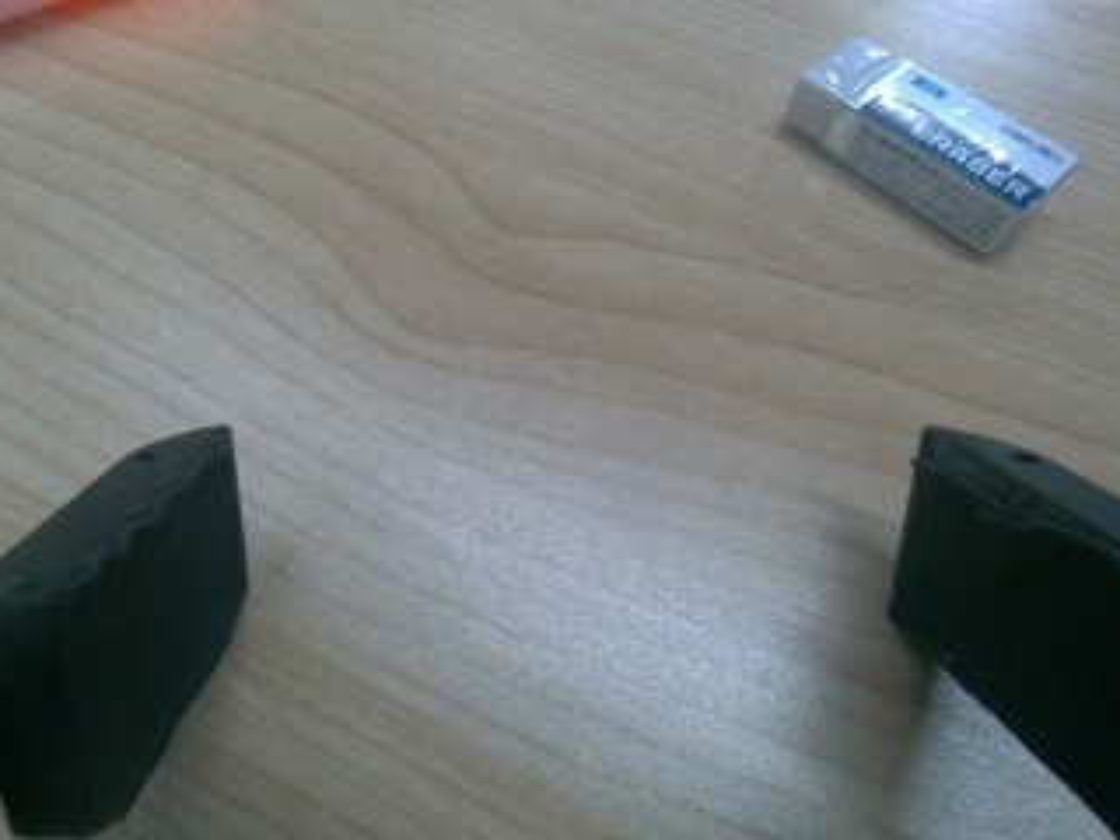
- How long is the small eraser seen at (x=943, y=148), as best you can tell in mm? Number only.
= 43
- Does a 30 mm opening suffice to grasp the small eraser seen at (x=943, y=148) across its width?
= Yes.
